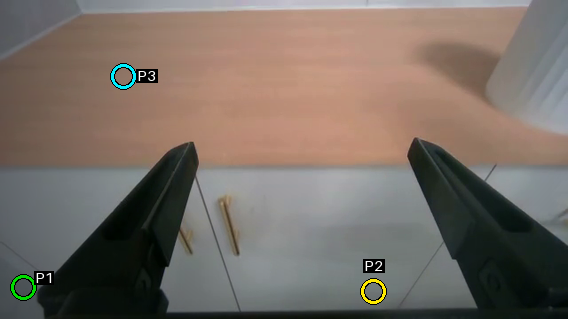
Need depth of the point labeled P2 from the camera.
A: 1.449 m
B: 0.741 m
B
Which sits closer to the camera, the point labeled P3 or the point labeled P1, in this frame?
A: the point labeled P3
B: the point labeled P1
A
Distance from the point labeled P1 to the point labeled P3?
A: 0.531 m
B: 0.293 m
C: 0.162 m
A
